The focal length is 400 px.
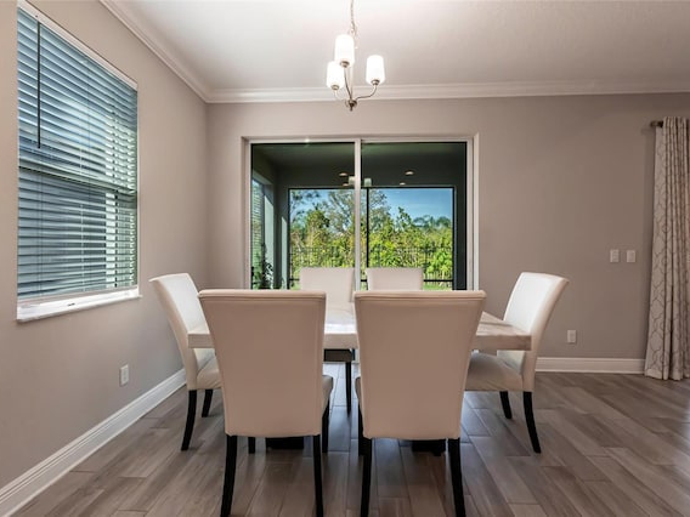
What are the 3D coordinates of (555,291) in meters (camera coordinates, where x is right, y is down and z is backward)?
(1.11, 0.18, -2.09)

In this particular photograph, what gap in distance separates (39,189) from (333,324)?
5.06 ft

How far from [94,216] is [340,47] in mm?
1651

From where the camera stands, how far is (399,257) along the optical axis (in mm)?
4052

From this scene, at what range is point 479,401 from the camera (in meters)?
2.97

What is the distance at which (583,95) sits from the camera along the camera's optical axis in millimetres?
3712

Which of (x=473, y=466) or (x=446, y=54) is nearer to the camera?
(x=473, y=466)

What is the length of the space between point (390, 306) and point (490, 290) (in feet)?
8.55

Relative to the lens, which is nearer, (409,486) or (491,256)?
(409,486)

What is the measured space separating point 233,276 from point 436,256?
2.05 metres

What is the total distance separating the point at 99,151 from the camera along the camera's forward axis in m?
2.28

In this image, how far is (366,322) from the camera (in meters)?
1.50

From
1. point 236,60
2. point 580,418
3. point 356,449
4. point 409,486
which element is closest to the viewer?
point 409,486

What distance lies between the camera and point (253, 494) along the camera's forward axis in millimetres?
1788

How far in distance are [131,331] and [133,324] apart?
47mm

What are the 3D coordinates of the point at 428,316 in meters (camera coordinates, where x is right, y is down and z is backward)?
(0.31, 0.21, -1.48)

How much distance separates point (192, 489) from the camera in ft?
5.97

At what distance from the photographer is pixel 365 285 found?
13.4 ft

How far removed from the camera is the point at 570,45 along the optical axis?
2973mm

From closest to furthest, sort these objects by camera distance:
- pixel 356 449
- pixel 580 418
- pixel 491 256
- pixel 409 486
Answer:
pixel 409 486
pixel 356 449
pixel 580 418
pixel 491 256

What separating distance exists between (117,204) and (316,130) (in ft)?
6.66

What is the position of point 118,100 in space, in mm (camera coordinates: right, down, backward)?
(-1418, -992, -2470)

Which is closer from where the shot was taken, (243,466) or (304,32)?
(243,466)
